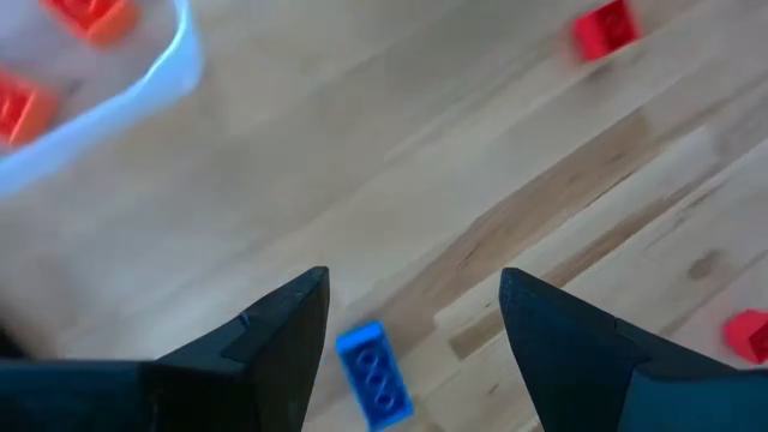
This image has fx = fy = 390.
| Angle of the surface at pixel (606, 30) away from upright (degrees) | 85 deg |
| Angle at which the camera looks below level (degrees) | 78 deg |
